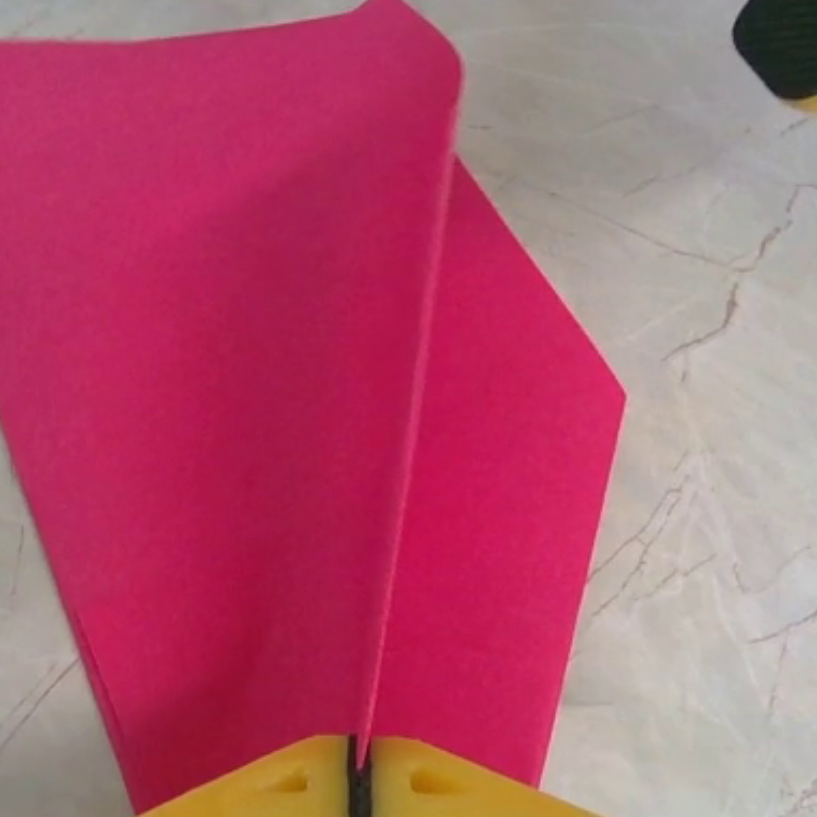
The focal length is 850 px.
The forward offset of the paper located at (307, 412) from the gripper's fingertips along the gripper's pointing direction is 0.051 m.
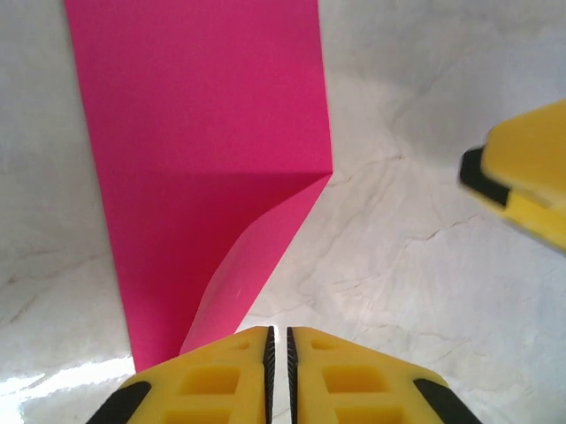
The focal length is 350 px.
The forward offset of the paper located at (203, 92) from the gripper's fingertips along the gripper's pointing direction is 0.067 m.
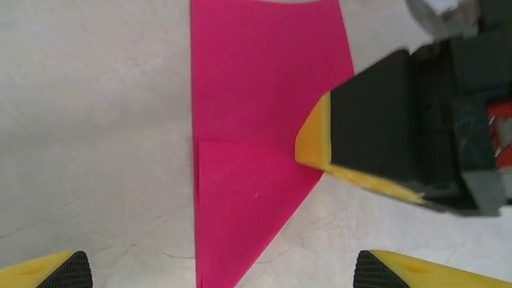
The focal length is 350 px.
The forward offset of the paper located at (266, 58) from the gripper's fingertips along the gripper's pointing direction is 0.166 m.
